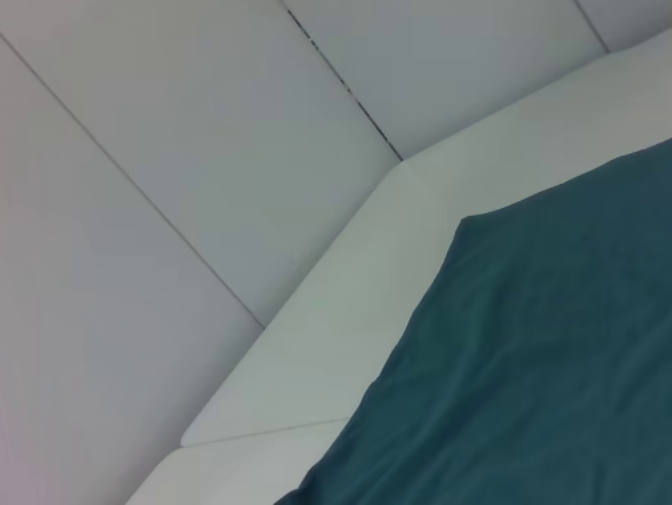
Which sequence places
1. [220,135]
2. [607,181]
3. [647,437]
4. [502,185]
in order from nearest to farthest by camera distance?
[647,437] < [607,181] < [502,185] < [220,135]

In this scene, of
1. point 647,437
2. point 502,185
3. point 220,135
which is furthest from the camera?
point 220,135

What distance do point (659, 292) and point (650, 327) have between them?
0.111 ft

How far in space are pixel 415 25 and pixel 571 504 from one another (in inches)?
32.23

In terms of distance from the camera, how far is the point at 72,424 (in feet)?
3.028

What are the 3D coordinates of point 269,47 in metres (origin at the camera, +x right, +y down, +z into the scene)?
(-0.096, -0.295, 1.174)

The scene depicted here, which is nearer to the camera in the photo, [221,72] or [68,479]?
[68,479]

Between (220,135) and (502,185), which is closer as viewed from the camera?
(502,185)

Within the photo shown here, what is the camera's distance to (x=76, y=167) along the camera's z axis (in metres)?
0.969

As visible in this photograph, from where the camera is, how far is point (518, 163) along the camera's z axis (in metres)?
0.895

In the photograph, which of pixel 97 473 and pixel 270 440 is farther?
pixel 97 473

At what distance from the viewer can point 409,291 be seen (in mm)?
818

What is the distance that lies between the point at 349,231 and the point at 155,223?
0.924 feet

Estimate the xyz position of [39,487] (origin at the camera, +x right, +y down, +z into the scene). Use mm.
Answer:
(-327, 259, 891)

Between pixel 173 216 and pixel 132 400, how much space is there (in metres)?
0.238

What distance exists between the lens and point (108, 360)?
3.148 feet

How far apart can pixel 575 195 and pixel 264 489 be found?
37.1 centimetres

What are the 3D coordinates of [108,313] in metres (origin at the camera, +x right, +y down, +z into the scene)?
(-0.273, 0.074, 0.968)

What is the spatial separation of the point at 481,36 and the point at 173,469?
66.1 cm

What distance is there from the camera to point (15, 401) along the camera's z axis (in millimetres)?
891

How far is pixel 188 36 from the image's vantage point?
1.090 meters

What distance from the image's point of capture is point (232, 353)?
1.061 m

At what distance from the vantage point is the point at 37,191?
36.89 inches
